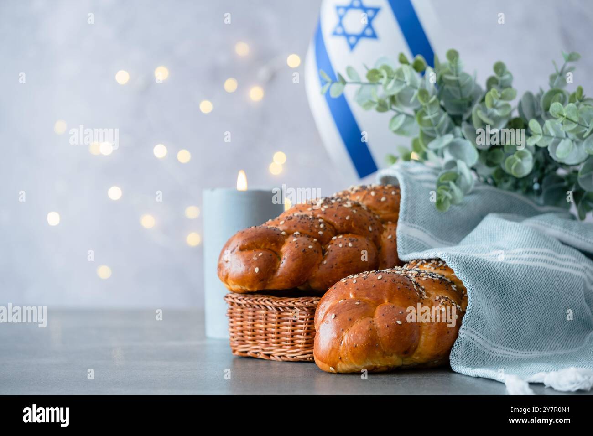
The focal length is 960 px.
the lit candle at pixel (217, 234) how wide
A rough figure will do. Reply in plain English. Roughly 9 centimeters.
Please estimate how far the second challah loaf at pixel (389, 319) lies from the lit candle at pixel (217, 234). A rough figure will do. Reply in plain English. I'd say 34 centimeters.
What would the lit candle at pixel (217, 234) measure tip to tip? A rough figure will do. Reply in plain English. close to 20 centimeters
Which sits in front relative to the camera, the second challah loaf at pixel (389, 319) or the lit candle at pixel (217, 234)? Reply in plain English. Should be the second challah loaf.
